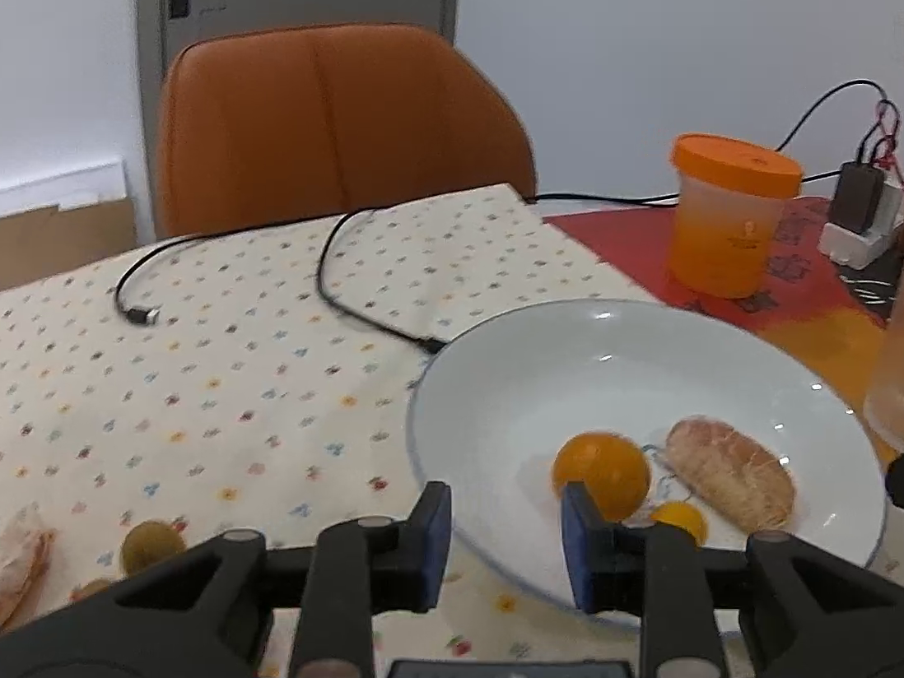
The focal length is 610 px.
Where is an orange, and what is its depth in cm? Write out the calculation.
Location: (609, 464)
Edge pixels: (559, 451), (647, 493)
Apparent size = √((647 - 559)² + (493 - 451)²) = 98 px
Physical size ≈ 3.7 cm
Distance = focal length × physical size / apparent size = 610 × 3.7 / 98 = 23.0 cm
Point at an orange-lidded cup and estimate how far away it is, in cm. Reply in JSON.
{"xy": [738, 186], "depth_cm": 39.3}
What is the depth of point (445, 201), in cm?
54.1
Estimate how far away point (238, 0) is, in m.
1.262
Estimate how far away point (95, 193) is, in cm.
129.4
